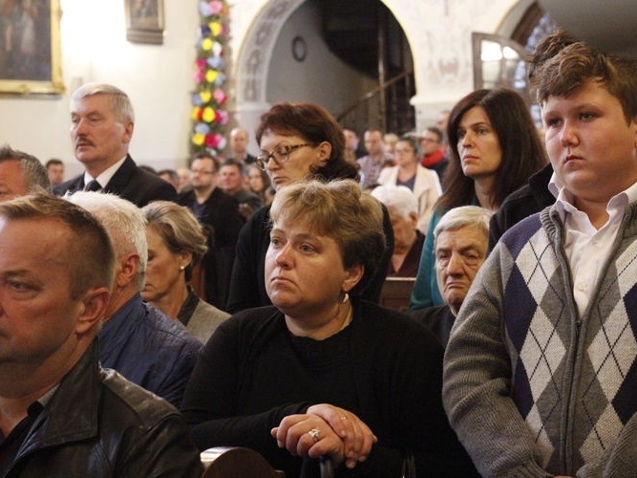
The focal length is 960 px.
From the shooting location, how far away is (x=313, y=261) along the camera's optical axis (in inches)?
88.6

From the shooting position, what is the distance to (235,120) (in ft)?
41.1

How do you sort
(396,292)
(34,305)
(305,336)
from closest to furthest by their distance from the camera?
1. (34,305)
2. (305,336)
3. (396,292)

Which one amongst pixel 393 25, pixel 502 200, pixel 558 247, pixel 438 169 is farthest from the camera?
pixel 393 25

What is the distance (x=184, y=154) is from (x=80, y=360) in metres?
10.9

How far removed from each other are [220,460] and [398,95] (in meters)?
13.9

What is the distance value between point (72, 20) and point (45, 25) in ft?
1.42

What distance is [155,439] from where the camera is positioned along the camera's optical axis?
5.17 ft

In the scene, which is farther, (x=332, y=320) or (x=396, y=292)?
(x=396, y=292)

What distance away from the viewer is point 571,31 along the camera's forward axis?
58cm

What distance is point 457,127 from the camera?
133 inches

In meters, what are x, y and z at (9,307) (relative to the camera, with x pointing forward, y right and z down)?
(1.60, -0.52, 0.11)

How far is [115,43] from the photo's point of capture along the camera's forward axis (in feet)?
38.4

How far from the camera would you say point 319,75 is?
50.5 feet

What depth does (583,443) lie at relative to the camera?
5.82 feet

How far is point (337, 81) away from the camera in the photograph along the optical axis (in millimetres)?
15755

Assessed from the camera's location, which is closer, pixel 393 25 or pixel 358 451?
pixel 358 451

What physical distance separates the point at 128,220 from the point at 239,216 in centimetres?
418

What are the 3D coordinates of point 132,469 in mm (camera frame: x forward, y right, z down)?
(1542, -301, 373)

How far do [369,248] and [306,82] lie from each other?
42.4ft

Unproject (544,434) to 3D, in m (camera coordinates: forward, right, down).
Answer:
(1.83, 0.43, 0.37)

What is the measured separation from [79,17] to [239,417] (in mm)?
10094

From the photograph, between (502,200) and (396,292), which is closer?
(502,200)
